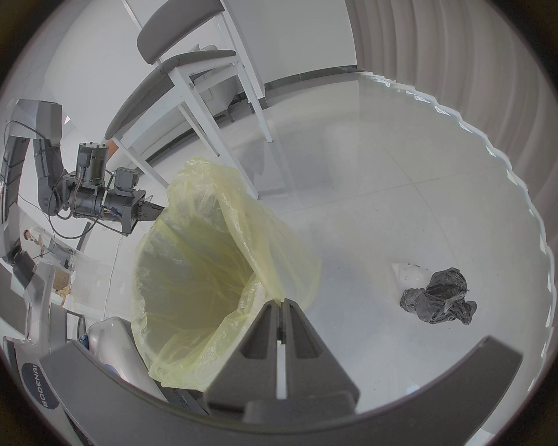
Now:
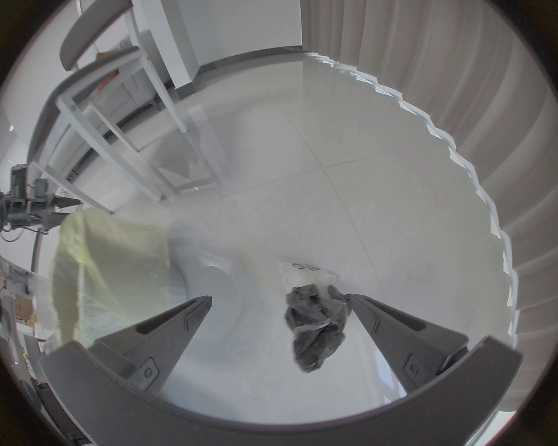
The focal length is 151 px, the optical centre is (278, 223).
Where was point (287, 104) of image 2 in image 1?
[364, 123]
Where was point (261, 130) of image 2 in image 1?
[349, 145]
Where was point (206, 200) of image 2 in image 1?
[311, 204]
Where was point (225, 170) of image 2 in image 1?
[325, 179]
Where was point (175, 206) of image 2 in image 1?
[277, 207]
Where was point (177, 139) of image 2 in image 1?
[262, 148]
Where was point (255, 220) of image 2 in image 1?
[364, 225]
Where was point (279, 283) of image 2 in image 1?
[389, 282]
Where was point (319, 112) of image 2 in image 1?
[395, 131]
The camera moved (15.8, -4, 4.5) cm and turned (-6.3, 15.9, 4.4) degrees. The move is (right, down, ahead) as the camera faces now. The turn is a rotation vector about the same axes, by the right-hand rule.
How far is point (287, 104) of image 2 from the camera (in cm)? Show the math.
Same point in image 1: (364, 123)
Lens distortion: too large to triangulate
Depth ≈ 52.6 cm
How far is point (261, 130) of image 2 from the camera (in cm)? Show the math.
Same point in image 1: (349, 145)
Lens distortion: too large to triangulate
Depth ≈ 46.0 cm
